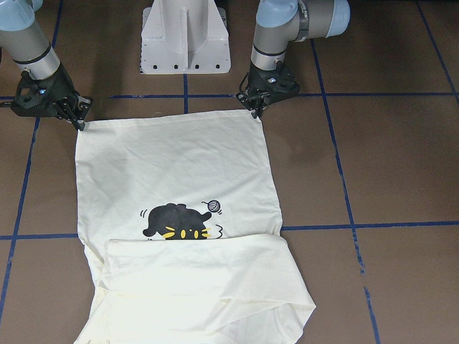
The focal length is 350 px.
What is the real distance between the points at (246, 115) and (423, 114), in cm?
51.7
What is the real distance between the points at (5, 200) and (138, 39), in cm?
60.0
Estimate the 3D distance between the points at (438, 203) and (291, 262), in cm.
43.2
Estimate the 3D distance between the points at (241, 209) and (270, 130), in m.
0.249
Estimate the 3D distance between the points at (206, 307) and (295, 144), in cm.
48.4
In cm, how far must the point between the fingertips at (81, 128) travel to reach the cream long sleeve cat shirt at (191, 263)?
42.3
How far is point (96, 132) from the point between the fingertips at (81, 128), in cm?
4.1
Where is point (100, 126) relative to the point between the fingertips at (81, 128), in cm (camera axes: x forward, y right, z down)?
4.5, 3.2, -1.3
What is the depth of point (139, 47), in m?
1.066
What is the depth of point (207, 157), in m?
0.918
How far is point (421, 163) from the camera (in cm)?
95.0
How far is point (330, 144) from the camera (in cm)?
95.6
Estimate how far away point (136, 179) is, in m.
0.882
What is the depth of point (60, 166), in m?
0.888
